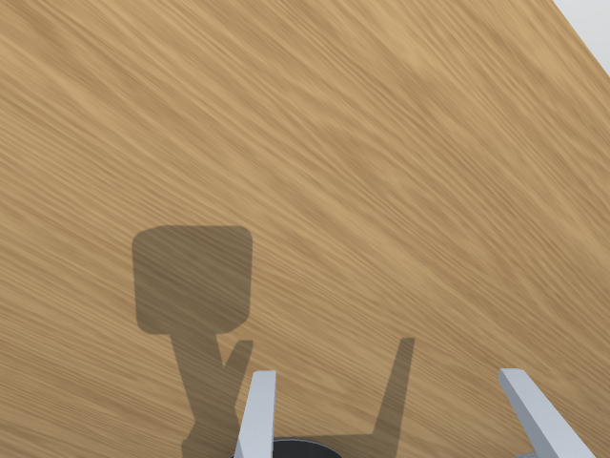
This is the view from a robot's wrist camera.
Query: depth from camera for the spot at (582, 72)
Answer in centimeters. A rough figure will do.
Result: 18 cm.
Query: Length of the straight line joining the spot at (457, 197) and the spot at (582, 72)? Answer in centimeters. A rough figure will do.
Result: Roughly 7 cm in a straight line.
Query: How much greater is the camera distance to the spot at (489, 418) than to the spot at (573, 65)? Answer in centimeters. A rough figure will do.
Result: 11 cm more distance.
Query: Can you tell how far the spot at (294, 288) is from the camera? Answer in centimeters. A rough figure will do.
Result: Its depth is about 23 cm.
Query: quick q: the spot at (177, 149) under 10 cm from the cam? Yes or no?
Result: no
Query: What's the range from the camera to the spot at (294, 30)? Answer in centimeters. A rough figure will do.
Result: I'd say 17 cm.
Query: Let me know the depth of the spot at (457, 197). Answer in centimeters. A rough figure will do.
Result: It's about 21 cm away.
